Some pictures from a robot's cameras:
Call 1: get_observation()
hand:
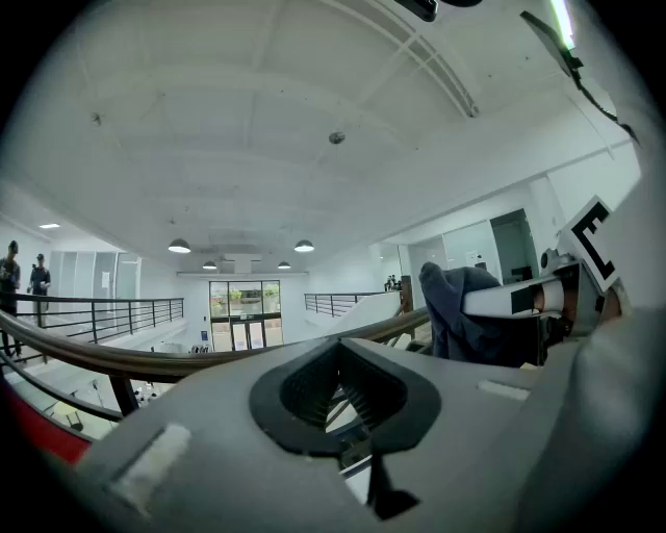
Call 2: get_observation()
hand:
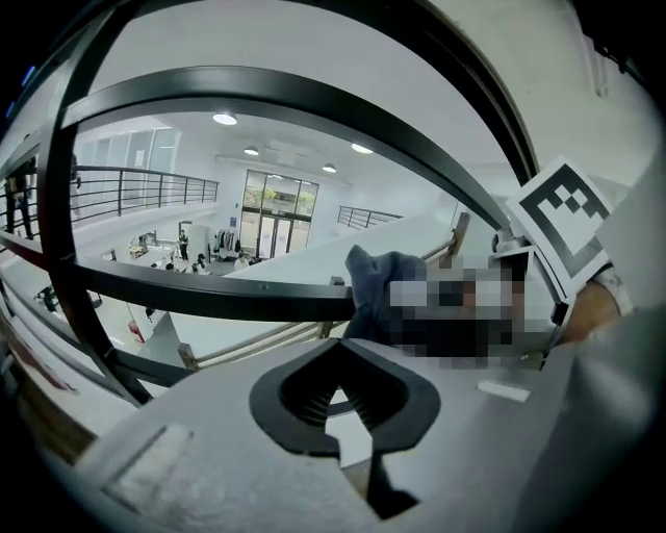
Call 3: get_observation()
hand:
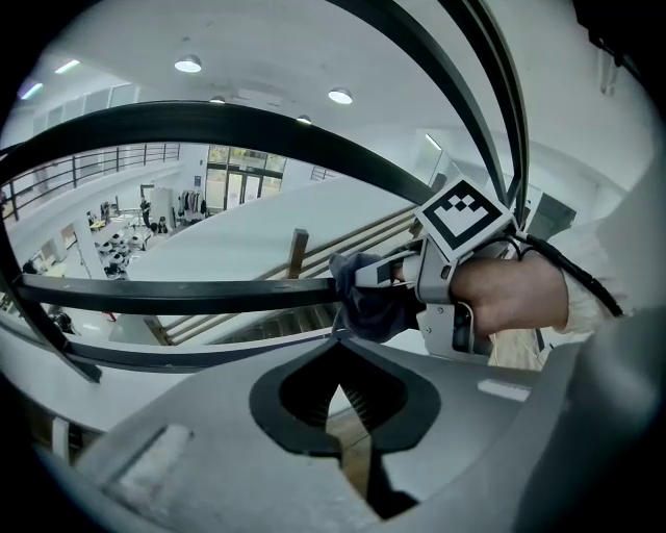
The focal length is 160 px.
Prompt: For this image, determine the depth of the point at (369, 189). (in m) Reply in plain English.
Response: It's about 1.8 metres away.

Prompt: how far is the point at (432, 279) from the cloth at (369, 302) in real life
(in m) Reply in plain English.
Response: Roughly 0.1 metres.

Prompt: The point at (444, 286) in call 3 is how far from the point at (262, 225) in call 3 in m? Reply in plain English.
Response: I get 1.7 metres.

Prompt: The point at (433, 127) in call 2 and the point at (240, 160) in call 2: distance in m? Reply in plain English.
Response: Roughly 6.8 metres in a straight line.

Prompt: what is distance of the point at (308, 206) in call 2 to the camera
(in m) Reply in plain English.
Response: 7.5 metres or so.

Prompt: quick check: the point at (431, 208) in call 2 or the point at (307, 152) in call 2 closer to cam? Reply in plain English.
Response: It's the point at (431, 208) in call 2.

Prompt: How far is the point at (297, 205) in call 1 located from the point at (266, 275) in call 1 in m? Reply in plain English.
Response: It comes to 4.3 metres.

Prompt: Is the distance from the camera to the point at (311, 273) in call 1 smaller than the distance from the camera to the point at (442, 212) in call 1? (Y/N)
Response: N

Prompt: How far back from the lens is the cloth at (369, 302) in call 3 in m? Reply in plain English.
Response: 0.2 metres or so.

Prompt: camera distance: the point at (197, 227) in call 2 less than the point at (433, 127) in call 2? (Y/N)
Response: N

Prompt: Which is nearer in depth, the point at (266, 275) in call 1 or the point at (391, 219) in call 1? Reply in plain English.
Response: It looks like the point at (391, 219) in call 1 is nearer.

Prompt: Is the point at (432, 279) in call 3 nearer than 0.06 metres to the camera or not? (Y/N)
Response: N

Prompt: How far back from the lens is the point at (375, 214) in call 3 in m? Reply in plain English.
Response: Somewhere near 2.0 metres.

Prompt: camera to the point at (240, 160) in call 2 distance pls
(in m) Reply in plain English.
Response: Looks like 5.3 metres.

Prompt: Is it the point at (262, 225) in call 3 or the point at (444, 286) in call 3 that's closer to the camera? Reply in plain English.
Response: The point at (444, 286) in call 3 is closer to the camera.

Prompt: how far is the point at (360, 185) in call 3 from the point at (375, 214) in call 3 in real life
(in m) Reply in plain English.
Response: Approximately 0.5 metres.

